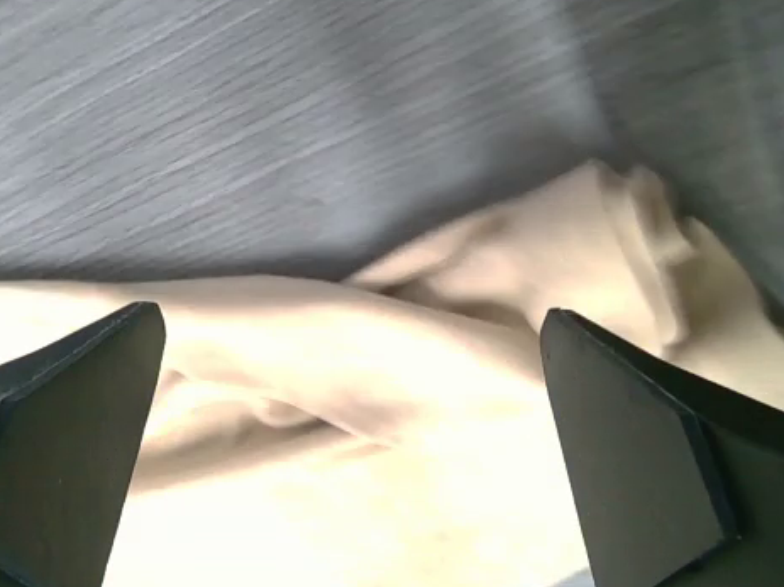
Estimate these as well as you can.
Straight-line range from the fingertips to the tan cloth at pixel (381, 528): 160 millimeters.
